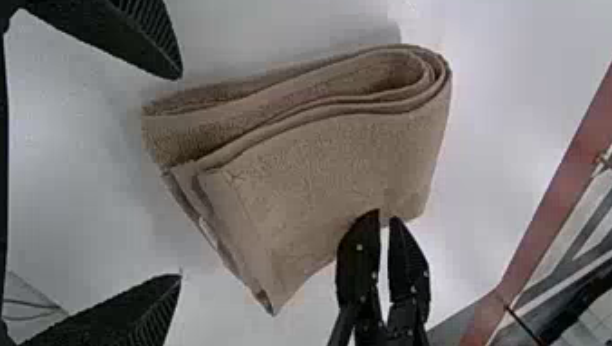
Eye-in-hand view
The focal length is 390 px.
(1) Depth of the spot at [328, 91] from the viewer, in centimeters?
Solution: 25.9
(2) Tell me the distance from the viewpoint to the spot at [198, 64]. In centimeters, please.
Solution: 22.7
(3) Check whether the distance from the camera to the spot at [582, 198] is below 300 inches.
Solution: yes
